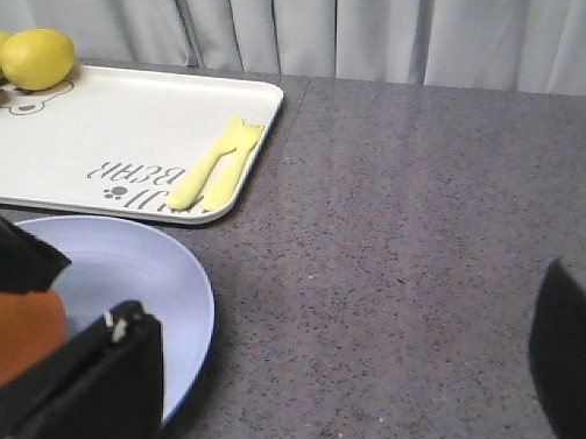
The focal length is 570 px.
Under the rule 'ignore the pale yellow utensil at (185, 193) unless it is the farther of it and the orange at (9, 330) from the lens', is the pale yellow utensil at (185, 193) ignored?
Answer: No.
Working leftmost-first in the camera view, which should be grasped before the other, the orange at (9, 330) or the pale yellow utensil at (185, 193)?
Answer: The orange.
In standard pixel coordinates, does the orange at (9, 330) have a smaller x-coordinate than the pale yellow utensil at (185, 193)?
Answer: Yes.
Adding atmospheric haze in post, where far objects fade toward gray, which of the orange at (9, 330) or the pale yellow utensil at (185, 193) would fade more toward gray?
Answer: The pale yellow utensil.
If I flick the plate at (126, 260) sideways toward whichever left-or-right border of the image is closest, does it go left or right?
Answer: Left.
